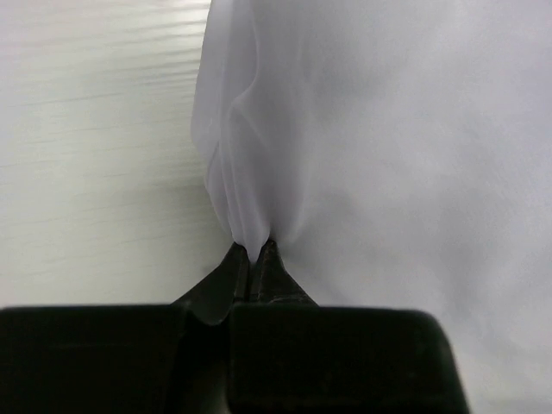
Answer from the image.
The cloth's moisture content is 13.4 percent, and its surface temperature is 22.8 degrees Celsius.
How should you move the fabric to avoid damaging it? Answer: Slowly, without yanking it
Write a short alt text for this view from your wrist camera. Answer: A black gripper pinches the edge of a thin white cloth over a pale surface.
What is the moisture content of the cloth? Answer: 13.4 percent
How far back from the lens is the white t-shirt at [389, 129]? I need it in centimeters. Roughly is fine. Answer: Approximately 14 centimetres
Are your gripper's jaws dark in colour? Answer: Yes, they're black
